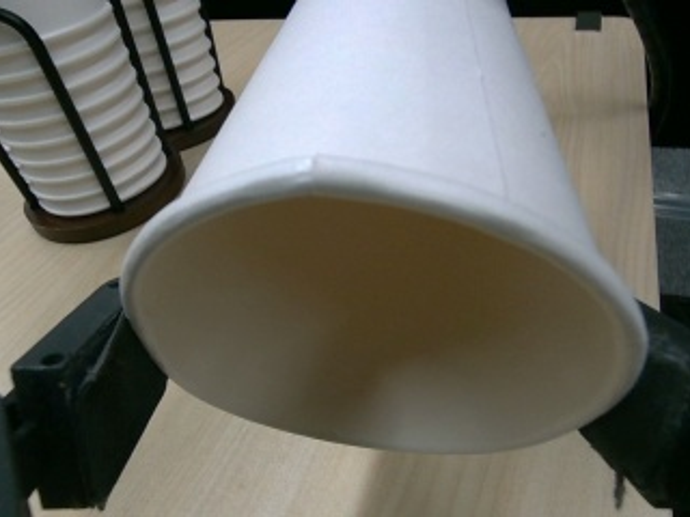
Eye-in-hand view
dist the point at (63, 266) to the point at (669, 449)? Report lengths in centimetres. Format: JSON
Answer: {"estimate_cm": 27.7}
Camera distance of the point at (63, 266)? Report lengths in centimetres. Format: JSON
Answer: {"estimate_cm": 25.3}
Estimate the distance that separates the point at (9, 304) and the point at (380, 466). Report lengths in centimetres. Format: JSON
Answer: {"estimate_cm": 20.8}
